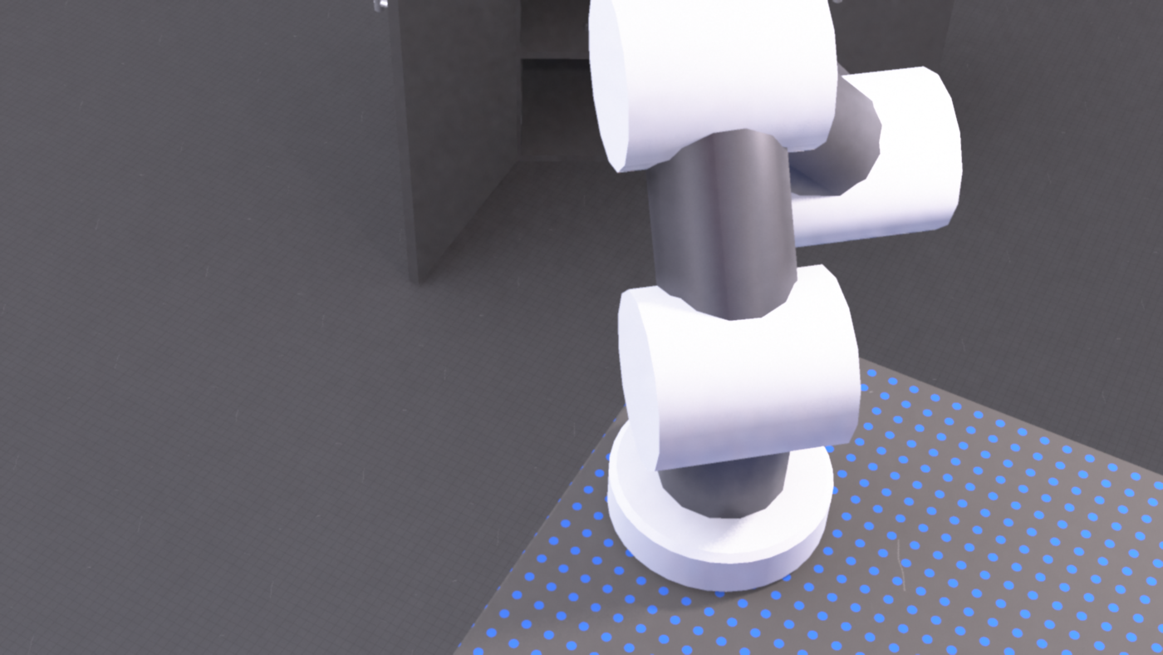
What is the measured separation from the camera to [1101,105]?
2.376 metres

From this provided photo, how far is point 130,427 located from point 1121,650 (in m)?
1.325

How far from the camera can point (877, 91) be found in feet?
3.093

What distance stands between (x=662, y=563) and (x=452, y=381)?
1099 millimetres

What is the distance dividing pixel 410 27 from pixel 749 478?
107.0 centimetres

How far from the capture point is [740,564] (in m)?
0.891

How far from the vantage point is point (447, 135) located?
2.017 m

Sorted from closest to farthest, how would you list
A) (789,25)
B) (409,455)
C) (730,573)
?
1. (789,25)
2. (730,573)
3. (409,455)

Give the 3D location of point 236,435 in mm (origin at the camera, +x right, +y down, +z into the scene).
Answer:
(-406, 127, 1921)

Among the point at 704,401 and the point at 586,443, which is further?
the point at 586,443

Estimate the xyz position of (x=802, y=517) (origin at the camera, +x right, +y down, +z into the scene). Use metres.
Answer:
(0.123, 0.105, 0.906)

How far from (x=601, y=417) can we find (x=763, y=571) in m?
1.053

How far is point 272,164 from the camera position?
2.251m

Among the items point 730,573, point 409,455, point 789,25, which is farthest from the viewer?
point 409,455

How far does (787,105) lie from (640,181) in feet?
4.717

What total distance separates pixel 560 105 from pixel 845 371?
1553mm

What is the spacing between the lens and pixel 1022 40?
8.139 ft

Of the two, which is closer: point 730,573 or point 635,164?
point 635,164

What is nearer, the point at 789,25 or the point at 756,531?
the point at 789,25

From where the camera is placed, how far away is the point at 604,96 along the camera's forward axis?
2.789ft

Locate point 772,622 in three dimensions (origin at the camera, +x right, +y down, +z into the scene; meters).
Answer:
(0.105, 0.162, 0.900)

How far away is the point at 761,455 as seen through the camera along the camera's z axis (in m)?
0.855

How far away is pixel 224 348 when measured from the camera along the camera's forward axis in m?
2.014
